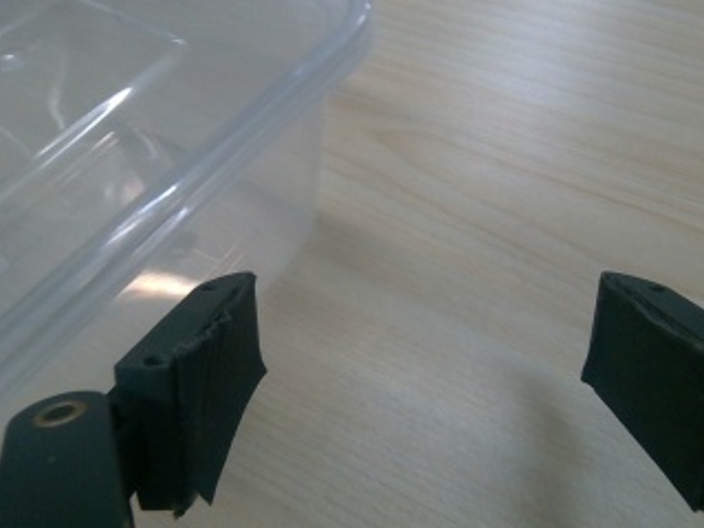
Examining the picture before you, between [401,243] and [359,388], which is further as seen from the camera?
[401,243]

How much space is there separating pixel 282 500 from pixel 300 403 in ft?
0.075

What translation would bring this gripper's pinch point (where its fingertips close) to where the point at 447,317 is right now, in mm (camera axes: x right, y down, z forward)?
(12, 9, 22)

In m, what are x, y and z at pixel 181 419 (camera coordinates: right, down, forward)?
(-0.023, 0.021, 0.066)

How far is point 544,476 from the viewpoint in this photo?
11.1cm

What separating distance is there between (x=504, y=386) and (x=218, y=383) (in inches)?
3.05

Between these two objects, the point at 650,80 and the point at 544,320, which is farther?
the point at 650,80

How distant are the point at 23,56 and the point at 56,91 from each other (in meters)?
0.031

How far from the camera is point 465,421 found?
11.9 cm

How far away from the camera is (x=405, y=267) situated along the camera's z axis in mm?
143

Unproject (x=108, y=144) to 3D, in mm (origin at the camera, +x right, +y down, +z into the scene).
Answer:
(-87, -43, 176)

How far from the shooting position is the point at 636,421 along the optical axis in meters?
0.081

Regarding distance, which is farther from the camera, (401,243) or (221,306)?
(401,243)

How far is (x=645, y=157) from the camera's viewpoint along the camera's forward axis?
15.9 centimetres

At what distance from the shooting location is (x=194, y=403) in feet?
0.224

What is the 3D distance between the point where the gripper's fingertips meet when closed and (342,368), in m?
0.032

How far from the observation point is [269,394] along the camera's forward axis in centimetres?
12.6

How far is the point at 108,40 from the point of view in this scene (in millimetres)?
208

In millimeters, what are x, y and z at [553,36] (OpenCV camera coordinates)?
(85, -96, 196)

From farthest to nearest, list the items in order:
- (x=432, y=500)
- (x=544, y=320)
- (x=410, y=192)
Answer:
(x=410, y=192)
(x=544, y=320)
(x=432, y=500)

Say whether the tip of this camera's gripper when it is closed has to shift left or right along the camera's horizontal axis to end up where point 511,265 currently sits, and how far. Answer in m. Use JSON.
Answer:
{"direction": "right", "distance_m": 0.033}

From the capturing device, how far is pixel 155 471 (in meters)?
0.067

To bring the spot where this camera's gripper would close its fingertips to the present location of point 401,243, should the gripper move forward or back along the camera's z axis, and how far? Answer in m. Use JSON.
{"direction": "forward", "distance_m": 0.036}

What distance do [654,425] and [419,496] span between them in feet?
0.185

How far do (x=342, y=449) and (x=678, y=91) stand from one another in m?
0.180

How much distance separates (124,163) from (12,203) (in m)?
0.037

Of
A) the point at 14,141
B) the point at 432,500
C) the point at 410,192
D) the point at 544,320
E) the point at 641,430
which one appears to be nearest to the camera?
the point at 641,430
